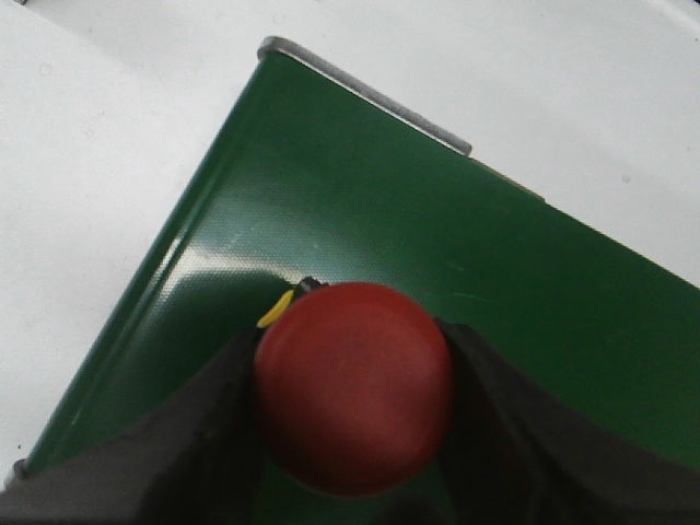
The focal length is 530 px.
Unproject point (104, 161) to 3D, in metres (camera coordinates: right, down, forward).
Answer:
(-0.106, -0.033, 0.233)

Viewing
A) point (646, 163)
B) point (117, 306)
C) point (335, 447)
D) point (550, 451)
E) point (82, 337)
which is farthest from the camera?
point (646, 163)

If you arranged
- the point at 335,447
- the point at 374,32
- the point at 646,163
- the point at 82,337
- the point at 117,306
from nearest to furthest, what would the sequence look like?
1. the point at 335,447
2. the point at 117,306
3. the point at 82,337
4. the point at 374,32
5. the point at 646,163

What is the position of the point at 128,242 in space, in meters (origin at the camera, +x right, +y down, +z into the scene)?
(-0.095, 0.002, 0.231)

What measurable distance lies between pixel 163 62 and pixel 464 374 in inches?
8.04

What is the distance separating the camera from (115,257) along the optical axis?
0.229 meters

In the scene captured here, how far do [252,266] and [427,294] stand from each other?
0.059 metres

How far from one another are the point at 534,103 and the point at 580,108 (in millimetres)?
26

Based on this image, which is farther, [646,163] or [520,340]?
[646,163]

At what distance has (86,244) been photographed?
8.97 inches

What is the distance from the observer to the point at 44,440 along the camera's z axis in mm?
155

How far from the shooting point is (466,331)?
11.5 centimetres

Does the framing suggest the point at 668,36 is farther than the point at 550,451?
Yes

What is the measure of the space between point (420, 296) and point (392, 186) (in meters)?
0.039

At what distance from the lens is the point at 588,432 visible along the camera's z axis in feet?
0.250

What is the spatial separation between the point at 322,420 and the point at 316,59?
0.126 meters

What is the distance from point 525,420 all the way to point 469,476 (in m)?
0.025

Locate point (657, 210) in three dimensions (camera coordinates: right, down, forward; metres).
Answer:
(0.162, -0.015, 0.285)

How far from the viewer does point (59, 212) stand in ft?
0.746

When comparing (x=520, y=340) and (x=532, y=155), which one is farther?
(x=532, y=155)

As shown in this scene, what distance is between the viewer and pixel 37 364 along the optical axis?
0.717 feet

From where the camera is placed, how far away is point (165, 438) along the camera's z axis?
0.075m

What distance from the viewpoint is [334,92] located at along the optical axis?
7.15 inches
